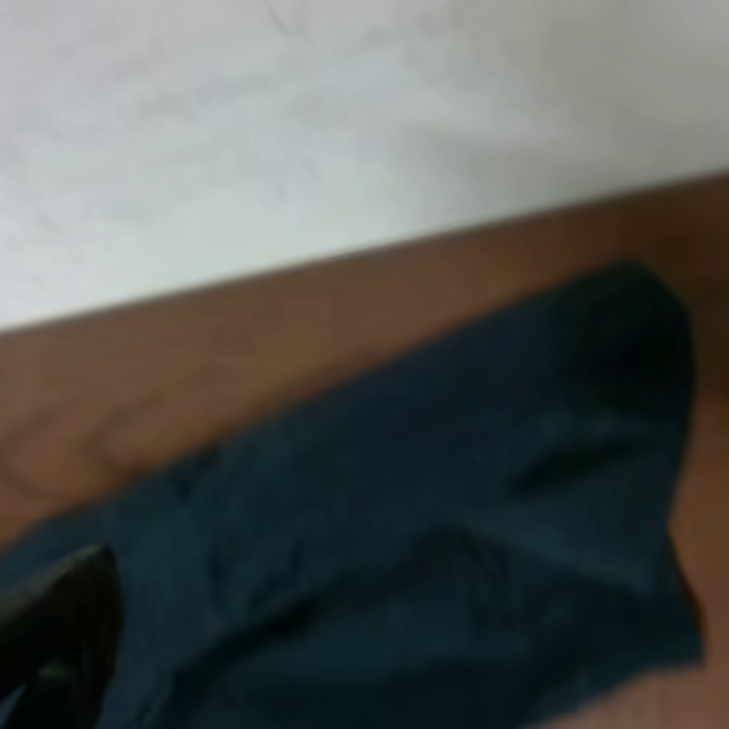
Operator question: is the navy garment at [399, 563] to the gripper's left in this view? (yes/no)
Answer: yes
Along the approach axis, how far is the navy garment ahead of the jaws? A rough figure will do.
Answer: 186 mm
